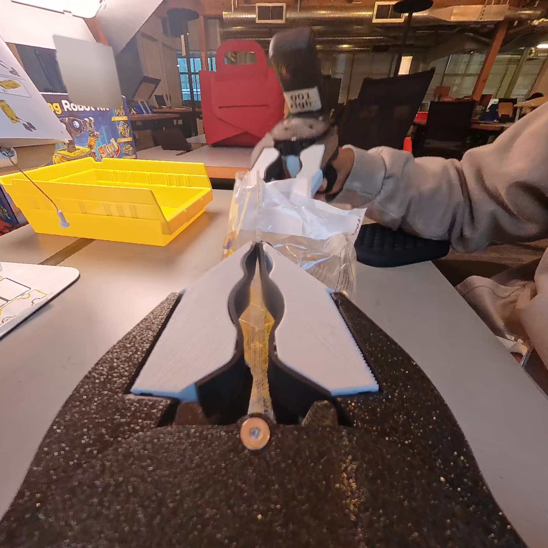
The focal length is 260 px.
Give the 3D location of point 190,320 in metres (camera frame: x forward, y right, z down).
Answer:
(0.083, -0.028, 0.015)

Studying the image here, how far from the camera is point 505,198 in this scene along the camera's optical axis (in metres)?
0.357

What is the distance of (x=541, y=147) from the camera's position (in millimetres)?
321

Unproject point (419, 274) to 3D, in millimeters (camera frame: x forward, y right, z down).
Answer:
(395, 217, 0)

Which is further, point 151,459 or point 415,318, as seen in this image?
point 415,318

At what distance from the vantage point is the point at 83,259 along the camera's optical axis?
388 mm

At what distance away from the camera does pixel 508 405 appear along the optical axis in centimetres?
22.5

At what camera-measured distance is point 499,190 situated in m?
0.359

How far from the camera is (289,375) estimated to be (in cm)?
7.0

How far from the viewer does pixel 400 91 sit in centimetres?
106.9

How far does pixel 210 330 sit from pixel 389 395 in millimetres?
52

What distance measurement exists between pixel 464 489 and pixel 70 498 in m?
0.071

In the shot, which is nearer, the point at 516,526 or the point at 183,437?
the point at 183,437

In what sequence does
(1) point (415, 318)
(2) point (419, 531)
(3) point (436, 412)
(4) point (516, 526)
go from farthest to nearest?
(1) point (415, 318), (4) point (516, 526), (3) point (436, 412), (2) point (419, 531)

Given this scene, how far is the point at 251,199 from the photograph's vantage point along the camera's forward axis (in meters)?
0.153

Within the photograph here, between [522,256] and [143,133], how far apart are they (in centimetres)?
388.5

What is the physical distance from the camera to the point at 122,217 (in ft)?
1.333

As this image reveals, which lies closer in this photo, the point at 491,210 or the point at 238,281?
the point at 238,281

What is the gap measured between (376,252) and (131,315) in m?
0.353

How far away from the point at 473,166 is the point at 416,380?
1.483 feet

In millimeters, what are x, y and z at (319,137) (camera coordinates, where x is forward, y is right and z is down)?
(290, 50, -154)

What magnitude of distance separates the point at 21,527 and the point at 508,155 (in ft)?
1.705

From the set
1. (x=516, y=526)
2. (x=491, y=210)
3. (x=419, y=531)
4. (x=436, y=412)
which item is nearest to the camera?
(x=419, y=531)
